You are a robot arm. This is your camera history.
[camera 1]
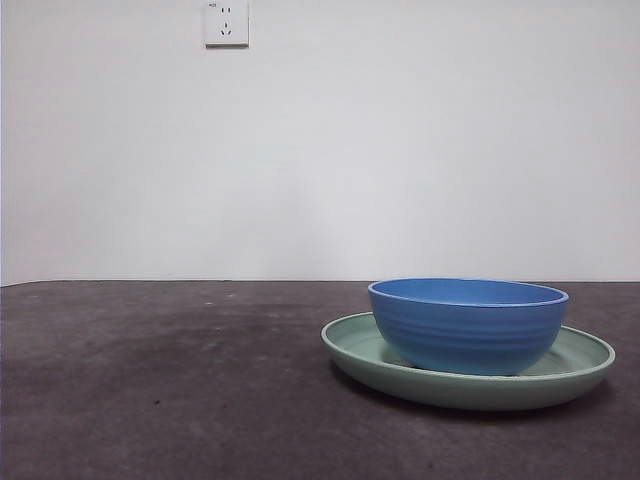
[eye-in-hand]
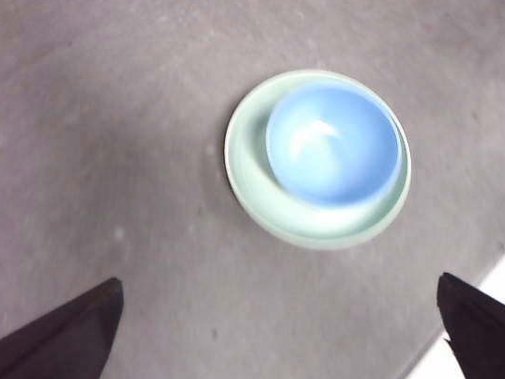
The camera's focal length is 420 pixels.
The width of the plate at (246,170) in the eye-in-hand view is 8.1 in.
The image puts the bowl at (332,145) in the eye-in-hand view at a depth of 18.5 in.
